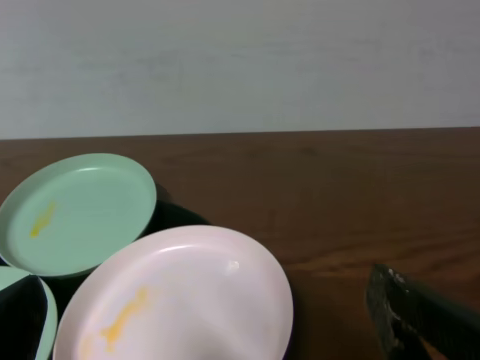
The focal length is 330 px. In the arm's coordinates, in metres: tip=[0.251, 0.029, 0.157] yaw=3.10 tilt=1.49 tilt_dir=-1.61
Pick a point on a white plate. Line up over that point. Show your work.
White plate: at (184, 299)
Spot straight below the gripper: below the picture
Error right in the picture ≈ -0.022 m
Error up in the picture ≈ 0.123 m
Picture right, in the arm's axes = (cos(yaw), sin(yaw)) = (cos(3.10), sin(3.10)) = (-0.999, 0.042)
Picture up, in the arm's axes = (-sin(yaw), cos(yaw)) = (-0.042, -0.999)
Move = error right × picture right + error up × picture up = -0.022 × (-0.999, 0.042) + 0.123 × (-0.042, -0.999) = (0.017, -0.124) m
Target = tip + move = (0.251, 0.029) + (0.017, -0.124) = (0.268, -0.095) m
Length of the move = √(0.017² + (-0.124)²) = 0.125 m
Lined up before the move (within 0.02 m)? 0.125 ≥ 0.02, so no
